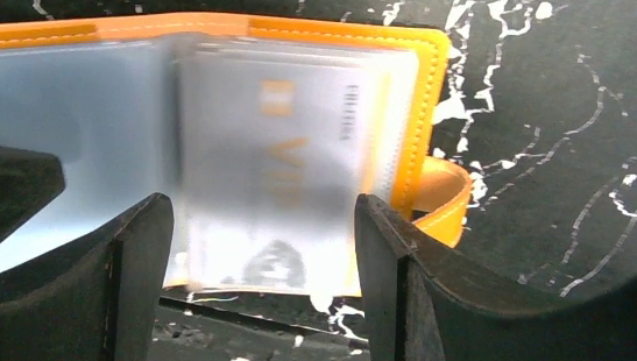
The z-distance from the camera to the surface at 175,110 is 0.145 m.
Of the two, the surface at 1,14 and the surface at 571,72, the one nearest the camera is the surface at 1,14.
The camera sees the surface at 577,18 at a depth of 0.147 m.
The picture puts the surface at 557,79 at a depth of 0.158 m.
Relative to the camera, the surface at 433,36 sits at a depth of 0.146 m.
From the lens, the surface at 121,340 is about 0.103 m away.
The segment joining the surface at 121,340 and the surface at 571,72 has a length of 0.145 m.
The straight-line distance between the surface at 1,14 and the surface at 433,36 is 0.124 m.
